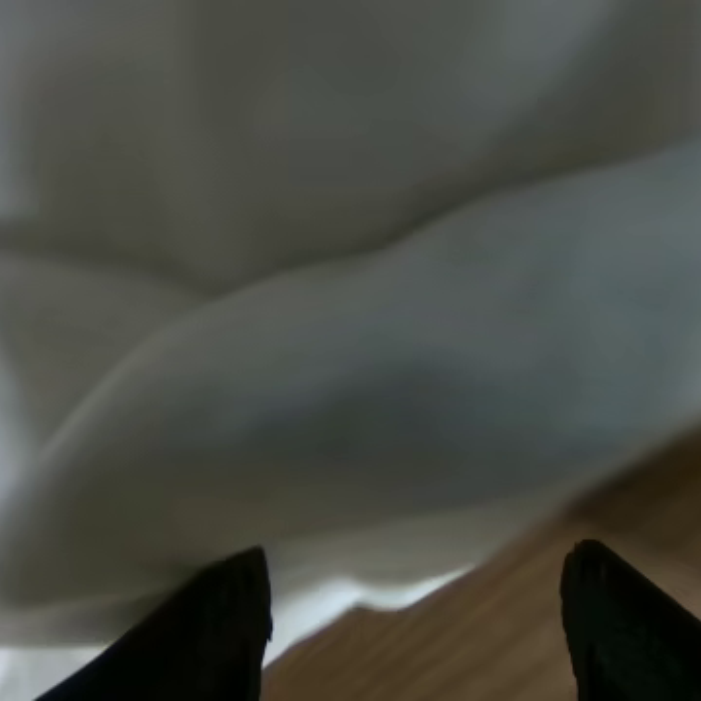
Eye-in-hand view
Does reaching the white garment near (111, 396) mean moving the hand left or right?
left

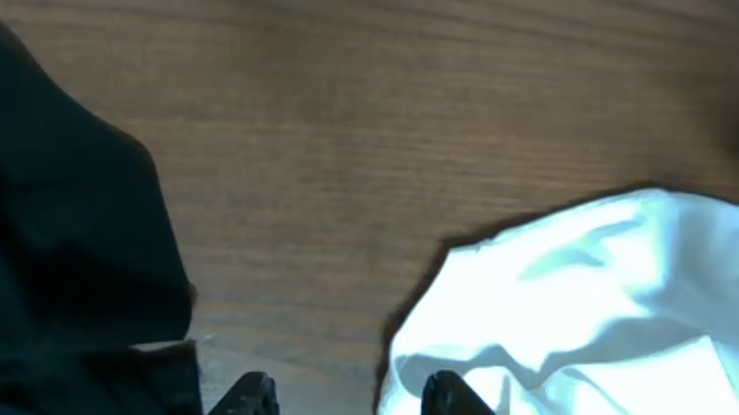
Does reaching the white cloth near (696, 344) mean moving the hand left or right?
right

